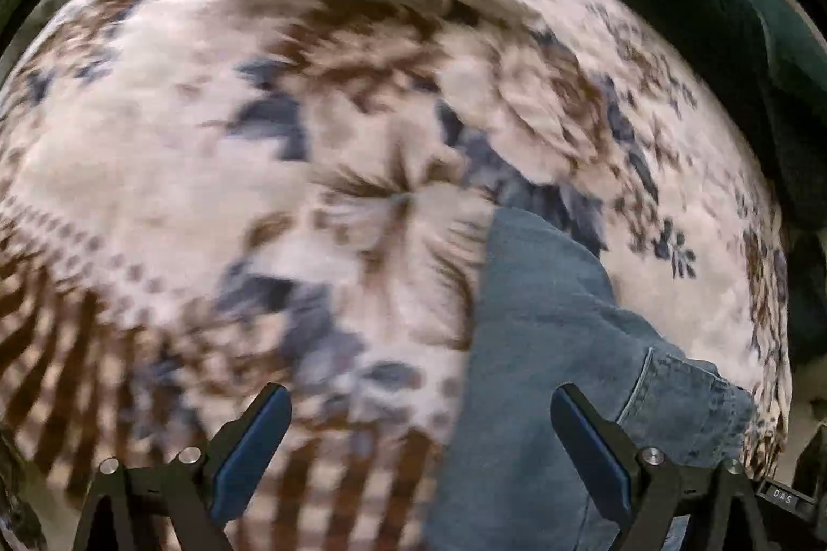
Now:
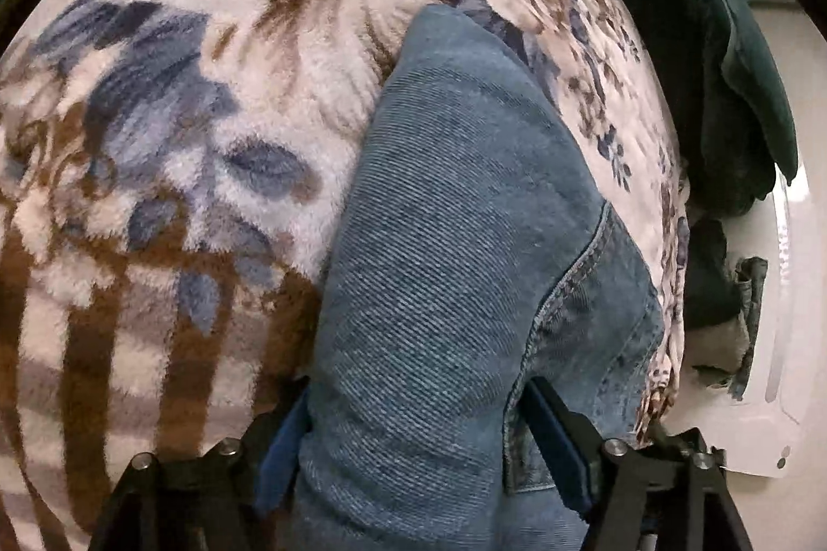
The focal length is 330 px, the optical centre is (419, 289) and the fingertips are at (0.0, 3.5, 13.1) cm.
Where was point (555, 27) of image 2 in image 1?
[592, 151]
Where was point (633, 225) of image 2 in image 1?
[702, 308]
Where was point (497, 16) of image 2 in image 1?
[534, 187]
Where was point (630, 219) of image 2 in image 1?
[696, 305]
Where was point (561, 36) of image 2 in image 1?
[599, 160]
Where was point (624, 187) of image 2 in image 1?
[688, 275]
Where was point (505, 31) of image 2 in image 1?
[544, 197]
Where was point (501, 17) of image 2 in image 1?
[537, 185]
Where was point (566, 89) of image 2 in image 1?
[612, 215]
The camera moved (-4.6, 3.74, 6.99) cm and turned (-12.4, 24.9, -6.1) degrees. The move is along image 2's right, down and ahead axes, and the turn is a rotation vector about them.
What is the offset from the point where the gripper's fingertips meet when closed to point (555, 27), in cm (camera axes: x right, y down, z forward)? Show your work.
Match in image 1: (592, 151)
Lens distortion: too large to triangulate
Depth by eye ≈ 17.2 cm
Right of the camera ≈ 10.2 cm
Down from the camera ≈ -19.6 cm
From the fingertips = (right, down, depth) - fingertips = (10.2, -19.6, 17.2) - (0.0, 3.5, 13.1) = (10.2, -23.1, 4.1) cm
Between the fingers? no
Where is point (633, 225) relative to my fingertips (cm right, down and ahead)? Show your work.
Match in image 1: (702, 308)
Lens distortion: too large to triangulate
Depth by eye ≈ 26.2 cm
Right of the camera ≈ 20.4 cm
Down from the camera ≈ -6.0 cm
From the fingertips = (right, down, depth) - fingertips = (20.4, -6.0, 26.2) - (0.0, 3.5, 13.1) = (20.4, -9.5, 13.1) cm
Between the fingers? no
